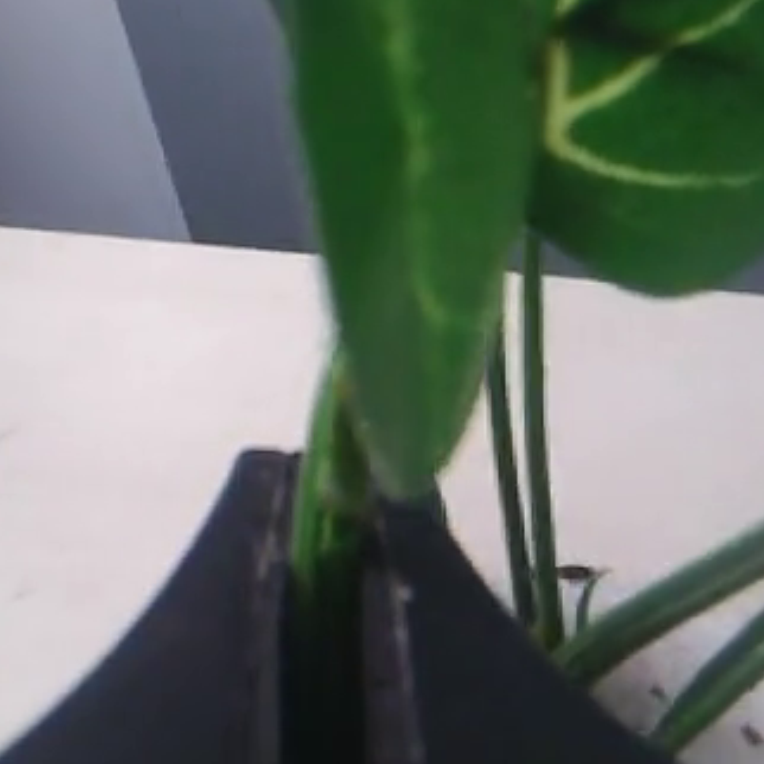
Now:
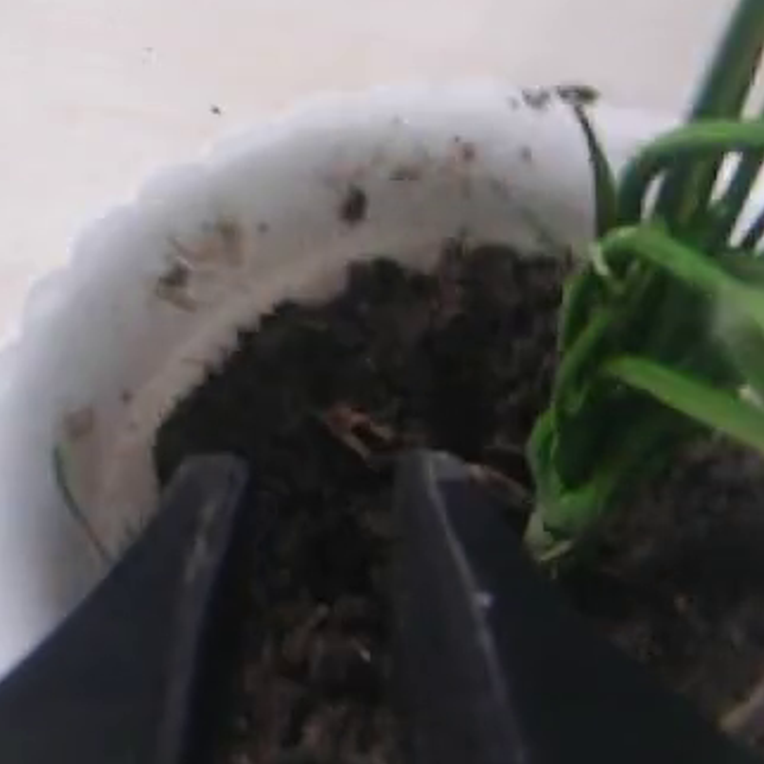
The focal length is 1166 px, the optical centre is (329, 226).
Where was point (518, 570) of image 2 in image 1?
on the gripper
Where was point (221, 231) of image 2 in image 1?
hidden
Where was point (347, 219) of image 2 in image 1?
hidden
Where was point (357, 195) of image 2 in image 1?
hidden
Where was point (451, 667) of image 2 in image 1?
on the gripper
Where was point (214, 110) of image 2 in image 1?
hidden
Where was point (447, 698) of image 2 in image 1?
on the gripper
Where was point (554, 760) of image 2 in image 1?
on the gripper
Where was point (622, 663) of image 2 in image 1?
on the gripper
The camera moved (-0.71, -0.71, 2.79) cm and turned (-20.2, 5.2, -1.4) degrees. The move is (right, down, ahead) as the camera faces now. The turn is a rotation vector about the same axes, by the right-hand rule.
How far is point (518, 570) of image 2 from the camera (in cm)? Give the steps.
In image 1: it moves with the camera, so can't triangulate
Depth ≈ 9.2 cm
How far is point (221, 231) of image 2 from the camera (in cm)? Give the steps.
In image 1: hidden, so can't triangulate
Depth ≈ 18.2 cm
